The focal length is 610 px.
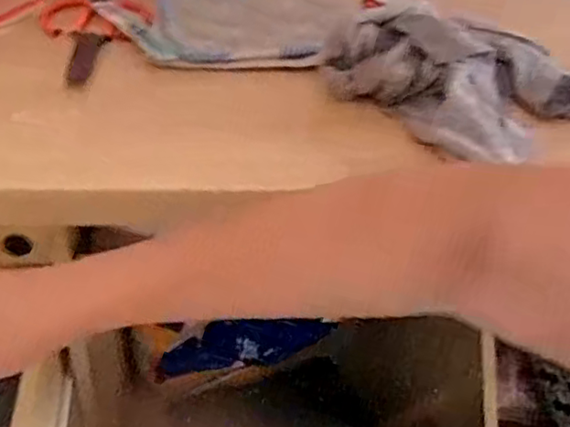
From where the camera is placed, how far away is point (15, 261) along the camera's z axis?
0.48 m

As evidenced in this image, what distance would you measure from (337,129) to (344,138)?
0.01m

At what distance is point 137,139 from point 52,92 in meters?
0.10

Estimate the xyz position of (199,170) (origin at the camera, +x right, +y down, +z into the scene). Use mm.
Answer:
(-60, -30, 426)

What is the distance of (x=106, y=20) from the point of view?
1.904 ft

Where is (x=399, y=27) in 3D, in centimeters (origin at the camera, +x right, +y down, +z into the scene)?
(8.5, -14.1, 49.8)

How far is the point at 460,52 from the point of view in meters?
0.49

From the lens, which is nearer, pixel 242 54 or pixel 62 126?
pixel 62 126

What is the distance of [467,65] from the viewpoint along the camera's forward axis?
494 mm

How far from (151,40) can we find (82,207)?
21.6cm

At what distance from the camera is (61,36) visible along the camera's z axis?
557mm

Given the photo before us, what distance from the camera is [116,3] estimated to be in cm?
61.2

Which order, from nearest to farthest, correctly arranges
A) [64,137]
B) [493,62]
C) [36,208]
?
[36,208], [64,137], [493,62]

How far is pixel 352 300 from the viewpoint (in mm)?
347

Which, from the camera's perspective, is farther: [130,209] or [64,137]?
[64,137]

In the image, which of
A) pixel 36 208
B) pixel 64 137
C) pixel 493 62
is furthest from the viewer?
pixel 493 62

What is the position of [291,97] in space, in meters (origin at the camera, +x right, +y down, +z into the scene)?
(0.003, -0.092, 0.502)

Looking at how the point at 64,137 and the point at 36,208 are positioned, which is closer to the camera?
the point at 36,208

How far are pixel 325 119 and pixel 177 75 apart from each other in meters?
0.14

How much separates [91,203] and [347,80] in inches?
8.86

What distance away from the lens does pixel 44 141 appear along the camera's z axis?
17.55 inches

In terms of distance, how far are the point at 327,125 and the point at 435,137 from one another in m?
0.08

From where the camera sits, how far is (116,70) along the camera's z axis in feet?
1.74
